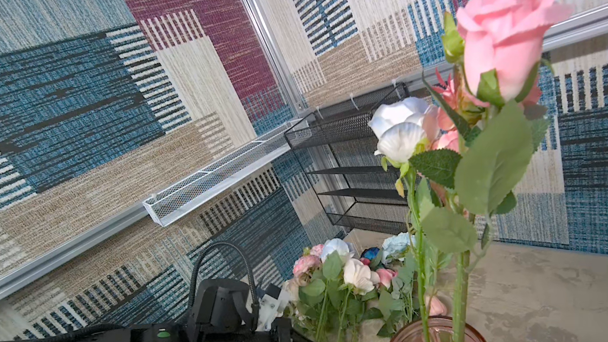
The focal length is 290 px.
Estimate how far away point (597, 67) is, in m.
0.44
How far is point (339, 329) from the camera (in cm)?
63.1
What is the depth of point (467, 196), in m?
0.22
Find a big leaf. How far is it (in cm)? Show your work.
Location: (491, 168)
Edges: (474, 143), (521, 178)
Size in the image = √((521 - 474)² + (178 - 143)²) = 59 px
Physical size ≈ 4.0 cm
Distance = focal length · physical size / size in the image = 290 · 4.0 / 59 = 19.7 cm
